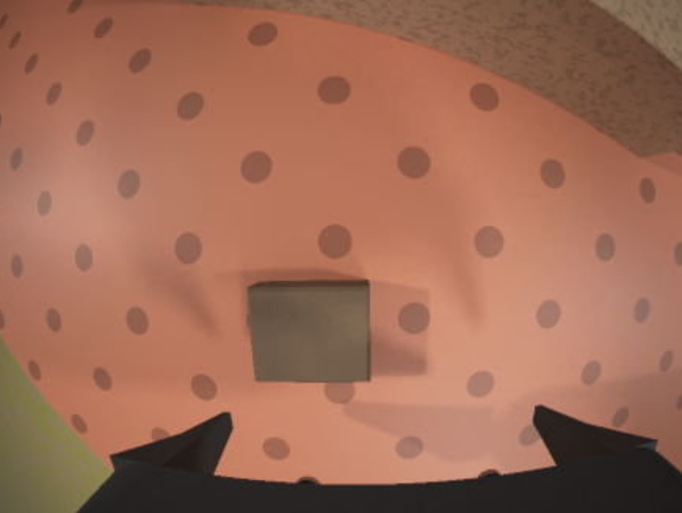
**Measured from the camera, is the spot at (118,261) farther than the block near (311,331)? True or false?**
True.

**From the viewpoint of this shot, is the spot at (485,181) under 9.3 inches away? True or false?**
True.

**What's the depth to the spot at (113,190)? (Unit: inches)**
5.4 inches.

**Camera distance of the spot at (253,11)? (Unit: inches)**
5.1 inches.

